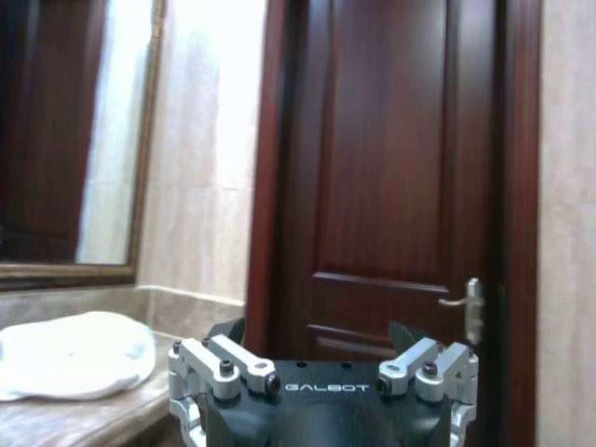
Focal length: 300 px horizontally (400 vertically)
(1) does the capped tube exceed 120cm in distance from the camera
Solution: This image doesn't seem to have a capped tube in it.
(2) I'd like to know which is nearer the camera: the spot at pixel (73, 128) or the spot at pixel (557, 358).
Solution: The spot at pixel (557, 358) is the nearer one.
(3) Locate the towel and estimate the distance from the camera (centimetres).
Solution: (70, 355), 60cm
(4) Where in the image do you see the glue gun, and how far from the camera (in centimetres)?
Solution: This image doesn't seem to have a glue gun in it.
(5) Guess how far the spot at pixel (173, 218) is from the lens. No need to be exact.
Solution: Its depth is about 105cm.
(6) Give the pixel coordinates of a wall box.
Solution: I don't see the wall box anywhere in the frame.
